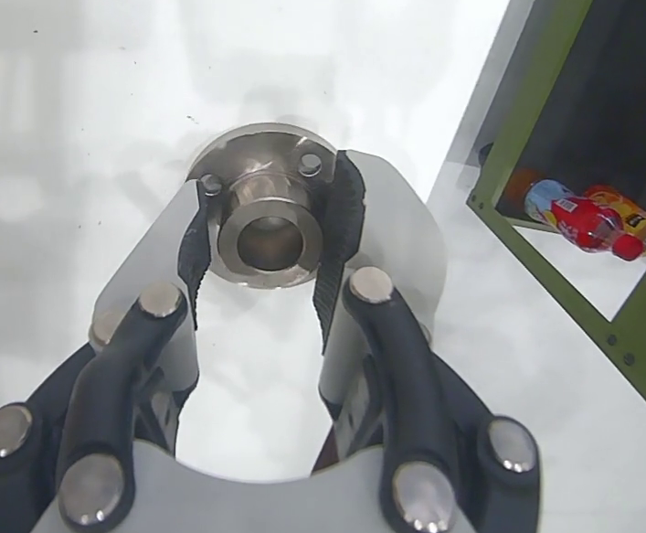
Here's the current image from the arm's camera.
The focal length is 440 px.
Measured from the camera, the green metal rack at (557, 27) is 57 cm away.
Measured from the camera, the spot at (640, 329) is 46 cm away.
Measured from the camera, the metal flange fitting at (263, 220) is 11 cm away.
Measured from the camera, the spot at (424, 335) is 9 cm away.
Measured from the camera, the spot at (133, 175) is 13 cm away.
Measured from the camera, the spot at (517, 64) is 71 cm away.
